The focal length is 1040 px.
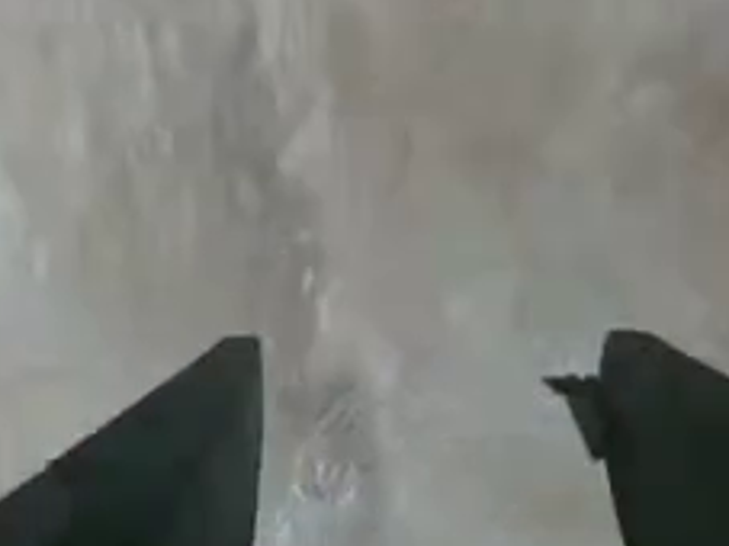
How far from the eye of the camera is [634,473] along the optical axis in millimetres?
99

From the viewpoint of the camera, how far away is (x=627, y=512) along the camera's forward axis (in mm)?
101

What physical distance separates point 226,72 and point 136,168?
0.78 inches

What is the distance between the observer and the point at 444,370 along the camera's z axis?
6.19 inches

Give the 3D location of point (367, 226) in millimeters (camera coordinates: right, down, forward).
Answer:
(0, -7, 152)

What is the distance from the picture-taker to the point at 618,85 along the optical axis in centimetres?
14.5

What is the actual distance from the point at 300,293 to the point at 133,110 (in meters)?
0.04

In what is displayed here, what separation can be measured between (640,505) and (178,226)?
0.08m

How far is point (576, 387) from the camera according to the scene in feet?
0.51

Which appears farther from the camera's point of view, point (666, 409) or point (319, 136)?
point (319, 136)

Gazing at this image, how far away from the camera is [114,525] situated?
6.6 cm

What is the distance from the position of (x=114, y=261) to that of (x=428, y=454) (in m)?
0.06

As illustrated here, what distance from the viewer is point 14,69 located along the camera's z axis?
15.0 centimetres

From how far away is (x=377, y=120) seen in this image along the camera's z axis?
5.84 inches

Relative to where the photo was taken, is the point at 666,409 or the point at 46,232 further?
the point at 46,232

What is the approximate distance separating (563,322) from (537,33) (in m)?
0.04

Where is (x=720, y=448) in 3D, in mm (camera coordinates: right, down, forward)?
(27, 13, 82)

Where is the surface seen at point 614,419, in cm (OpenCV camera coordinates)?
(2.4, 1.4, 10.4)

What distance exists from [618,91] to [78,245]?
0.08 metres

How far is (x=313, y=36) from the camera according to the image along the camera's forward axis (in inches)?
5.75
